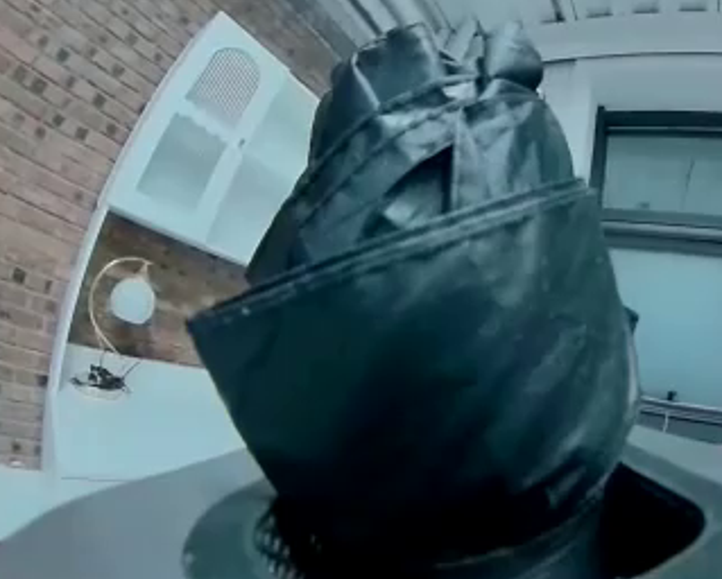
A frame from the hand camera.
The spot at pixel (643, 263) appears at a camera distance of 114.7 centimeters.
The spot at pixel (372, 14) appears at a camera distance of 131.7 centimeters.
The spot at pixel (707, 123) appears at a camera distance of 97.7 centimeters.
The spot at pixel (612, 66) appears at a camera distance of 109.9 centimeters.
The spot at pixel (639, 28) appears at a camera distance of 94.5 centimeters.
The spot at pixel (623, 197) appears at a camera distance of 134.4 centimeters.
